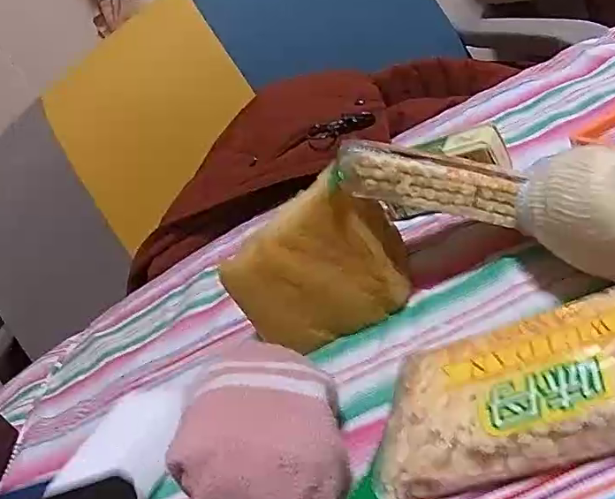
In terms of distance to the camera, which is greater: the spot at pixel column 77, row 463 or the spot at pixel column 81, row 374?
a. the spot at pixel column 81, row 374
b. the spot at pixel column 77, row 463
a. the spot at pixel column 81, row 374
Which is the more faraway one, the spot at pixel column 97, row 179 or the spot at pixel column 474, row 416?
a. the spot at pixel column 474, row 416
b. the spot at pixel column 97, row 179
b. the spot at pixel column 97, row 179
Does the gap between the lens and the spot at pixel column 323, row 245 exceed 10 cm?
a. No
b. Yes
b. Yes
